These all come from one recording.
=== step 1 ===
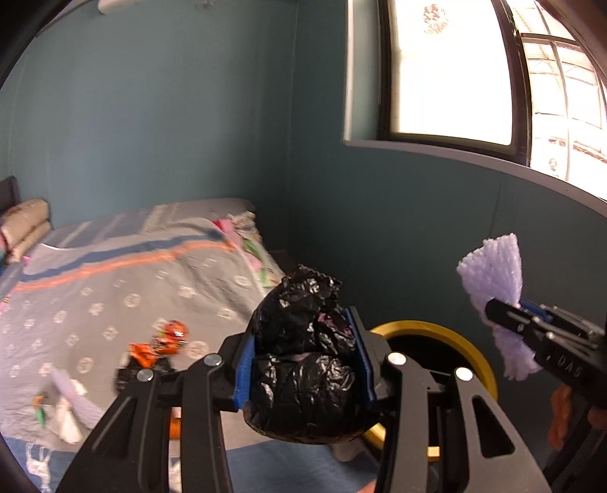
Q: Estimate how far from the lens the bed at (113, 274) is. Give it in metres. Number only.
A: 0.566
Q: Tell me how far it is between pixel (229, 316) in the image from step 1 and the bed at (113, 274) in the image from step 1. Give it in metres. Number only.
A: 0.462
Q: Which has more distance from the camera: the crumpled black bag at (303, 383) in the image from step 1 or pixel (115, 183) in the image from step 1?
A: pixel (115, 183) in the image from step 1
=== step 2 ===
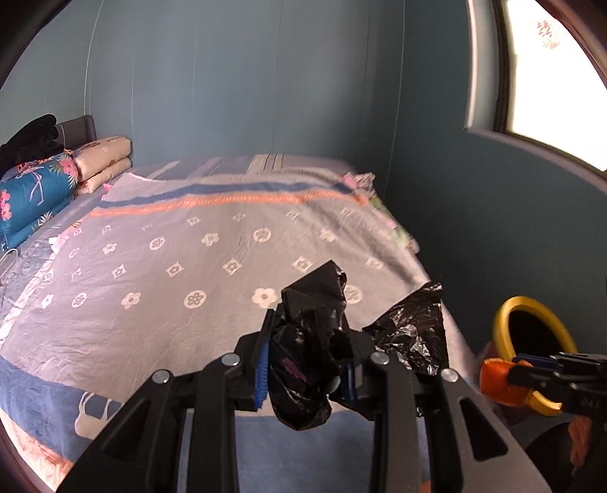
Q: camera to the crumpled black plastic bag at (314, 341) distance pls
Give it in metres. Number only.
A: 0.095
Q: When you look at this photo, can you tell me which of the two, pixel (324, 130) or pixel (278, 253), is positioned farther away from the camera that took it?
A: pixel (324, 130)
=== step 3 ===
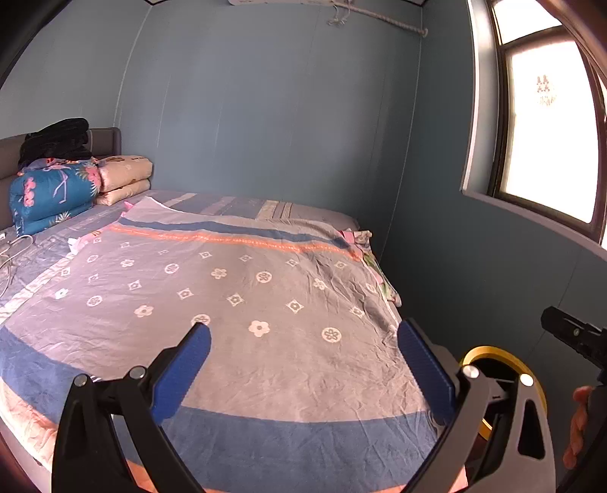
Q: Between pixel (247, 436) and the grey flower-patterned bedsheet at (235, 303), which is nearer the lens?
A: pixel (247, 436)
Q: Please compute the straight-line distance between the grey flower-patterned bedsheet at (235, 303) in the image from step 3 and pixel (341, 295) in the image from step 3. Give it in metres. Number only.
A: 0.282
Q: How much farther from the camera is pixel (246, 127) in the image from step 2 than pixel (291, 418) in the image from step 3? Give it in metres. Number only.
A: 1.119
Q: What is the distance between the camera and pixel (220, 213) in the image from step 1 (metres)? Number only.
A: 1.227
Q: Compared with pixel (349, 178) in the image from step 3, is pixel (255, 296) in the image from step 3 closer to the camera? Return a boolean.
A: true
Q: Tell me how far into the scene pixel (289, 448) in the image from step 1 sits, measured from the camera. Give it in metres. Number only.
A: 0.241
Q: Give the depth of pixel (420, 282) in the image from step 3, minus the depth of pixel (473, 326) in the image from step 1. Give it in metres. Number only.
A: 0.739
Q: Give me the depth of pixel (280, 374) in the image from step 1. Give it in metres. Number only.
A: 0.082
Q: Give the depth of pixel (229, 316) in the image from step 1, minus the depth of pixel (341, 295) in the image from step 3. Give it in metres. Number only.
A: -0.141
